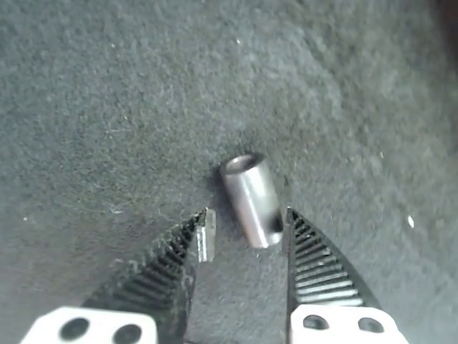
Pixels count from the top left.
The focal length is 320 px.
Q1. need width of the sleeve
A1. approx. 2 cm

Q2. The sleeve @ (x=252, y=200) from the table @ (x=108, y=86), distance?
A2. approx. 7 cm

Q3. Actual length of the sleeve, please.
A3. approx. 4 cm

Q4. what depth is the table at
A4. approx. 12 cm

